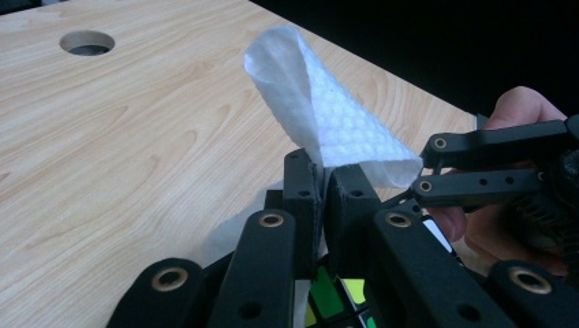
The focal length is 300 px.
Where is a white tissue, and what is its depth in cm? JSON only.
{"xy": [331, 126], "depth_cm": 9.8}
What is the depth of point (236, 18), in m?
0.420
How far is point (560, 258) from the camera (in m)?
0.151
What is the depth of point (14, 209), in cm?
18.9
